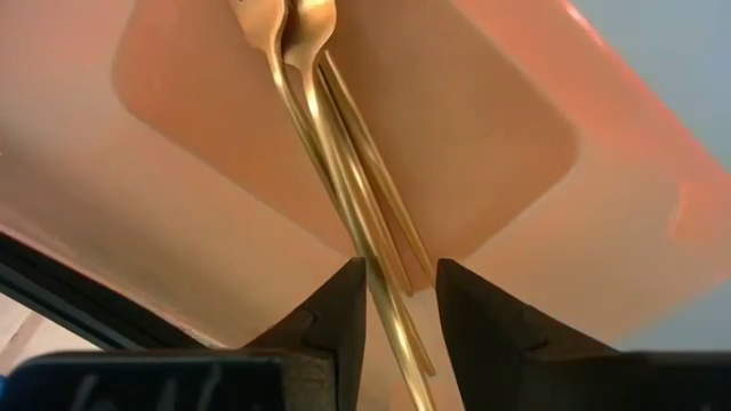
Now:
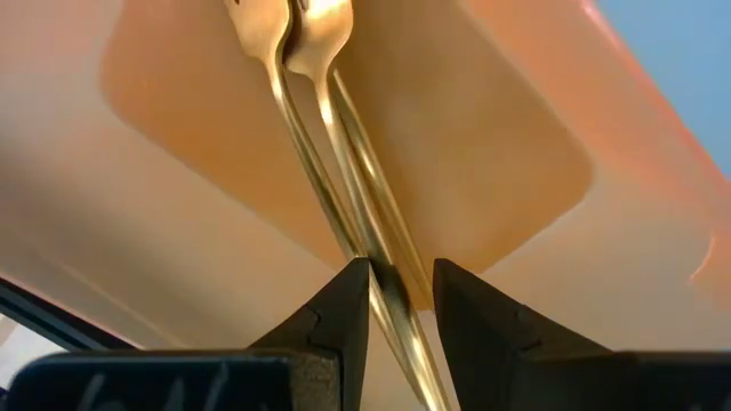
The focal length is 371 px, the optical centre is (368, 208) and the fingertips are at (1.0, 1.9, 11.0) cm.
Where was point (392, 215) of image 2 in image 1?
[391, 197]
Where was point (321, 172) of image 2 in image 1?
[322, 159]
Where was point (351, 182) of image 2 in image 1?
[345, 169]
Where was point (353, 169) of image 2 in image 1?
[348, 156]
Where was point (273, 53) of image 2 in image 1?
[272, 44]
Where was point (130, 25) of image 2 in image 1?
[141, 25]
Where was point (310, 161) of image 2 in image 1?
[311, 148]
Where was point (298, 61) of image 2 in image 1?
[297, 54]
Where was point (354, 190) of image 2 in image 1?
[349, 177]
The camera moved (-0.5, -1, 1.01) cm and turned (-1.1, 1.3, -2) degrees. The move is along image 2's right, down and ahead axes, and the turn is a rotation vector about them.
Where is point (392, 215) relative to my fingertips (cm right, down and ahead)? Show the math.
In image 1: (391, 197)
Lens distortion: small
With the camera's turn undone = (391, 197) rotated by (1.1, -1.3, 2) degrees = (383, 191)
Shift in y = 191 - 215 = -24 px
Pixels from centre = 191 - 208 = -17 px
Depth = (focal length · move down - pixels from centre · move ahead) / shift = (371 · (-1) - (-17) · 1.01) / (-24) = (-371 - (-17.17)) / (-24) = -353.83 / (-24) = 14.7 cm
Right of the camera = (x - centre x) · depth / focal length = (392 - 368) · 14.7 / 371 = 1.0 cm
Down from the camera = (y - centre y) · depth / focal length = (215 - 208) · 14.7 / 371 = 0.3 cm
From the fingertips = (right, down, depth) - fingertips = (1.0, 0.3, 14.7) - (1.0, 1.9, 11.0) = (0.0, -1.6, 3.7) cm
Between the fingers? no
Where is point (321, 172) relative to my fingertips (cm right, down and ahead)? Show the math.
In image 1: (322, 159)
Lens distortion: small
With the camera's turn undone = (322, 159) rotated by (1.1, -1.3, 2) degrees = (315, 150)
Shift in y = 150 - 172 = -22 px
Pixels from centre = 150 - 208 = -58 px
Depth = (focal length · move down - pixels from centre · move ahead) / shift = (371 · (-1) - (-58) · 1.01) / (-22) = (-371 - (-58.58)) / (-22) = -312.42 / (-22) = 14.2 cm
Right of the camera = (x - centre x) · depth / focal length = (321 - 368) · 14.2 / 371 = -1.8 cm
Down from the camera = (y - centre y) · depth / focal length = (172 - 208) · 14.2 / 371 = -1.4 cm
From the fingertips = (right, down, depth) - fingertips = (-1.8, -1.4, 14.2) - (1.0, 1.9, 11.0) = (-2.8, -3.3, 3.2) cm
Between the fingers? no
